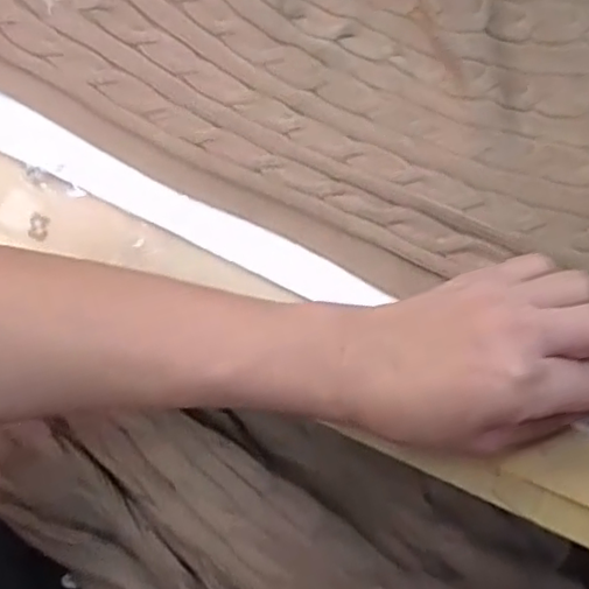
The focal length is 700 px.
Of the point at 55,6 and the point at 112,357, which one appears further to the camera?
the point at 55,6

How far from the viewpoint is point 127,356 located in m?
0.300

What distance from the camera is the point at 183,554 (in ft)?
1.216

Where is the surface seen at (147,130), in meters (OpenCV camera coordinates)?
(-0.076, -0.089, 0.381)

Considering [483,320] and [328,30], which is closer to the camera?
[483,320]

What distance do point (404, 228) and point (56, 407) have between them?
0.576ft

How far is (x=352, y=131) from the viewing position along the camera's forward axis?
374 millimetres

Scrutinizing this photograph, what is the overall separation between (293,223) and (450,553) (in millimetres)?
198

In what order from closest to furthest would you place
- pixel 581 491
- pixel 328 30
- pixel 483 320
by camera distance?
pixel 483 320
pixel 581 491
pixel 328 30

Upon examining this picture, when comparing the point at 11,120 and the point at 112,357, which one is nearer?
the point at 112,357

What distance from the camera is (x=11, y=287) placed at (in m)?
0.298

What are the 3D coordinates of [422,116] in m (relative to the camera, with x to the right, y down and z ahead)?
(0.071, -0.099, 0.372)

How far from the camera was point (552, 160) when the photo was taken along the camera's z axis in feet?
1.171

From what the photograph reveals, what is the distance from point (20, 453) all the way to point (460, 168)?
270 millimetres

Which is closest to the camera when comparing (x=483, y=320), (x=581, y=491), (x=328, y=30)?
(x=483, y=320)

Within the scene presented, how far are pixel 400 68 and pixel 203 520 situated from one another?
25.7cm

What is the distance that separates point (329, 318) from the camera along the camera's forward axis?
1.022 feet

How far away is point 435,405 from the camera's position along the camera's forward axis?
0.937 ft

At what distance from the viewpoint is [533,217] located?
1.153ft

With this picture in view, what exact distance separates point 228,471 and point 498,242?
7.04 inches

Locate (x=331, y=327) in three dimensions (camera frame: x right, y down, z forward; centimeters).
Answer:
(1.8, 1.2, 30.5)

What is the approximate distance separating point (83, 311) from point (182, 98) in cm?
14.6

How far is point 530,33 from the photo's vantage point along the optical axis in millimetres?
365
